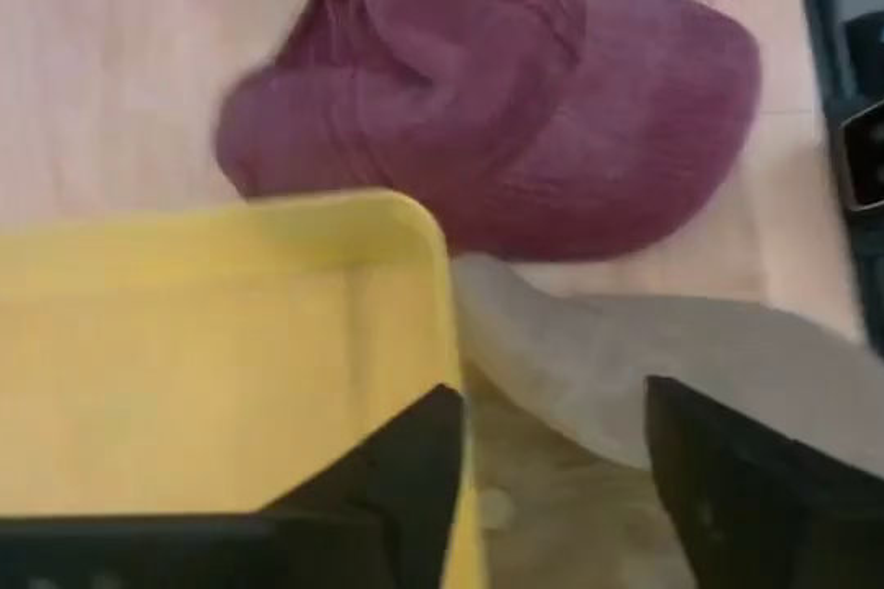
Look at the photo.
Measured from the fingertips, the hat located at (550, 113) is 12 cm away.
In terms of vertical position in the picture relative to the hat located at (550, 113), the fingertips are further down.
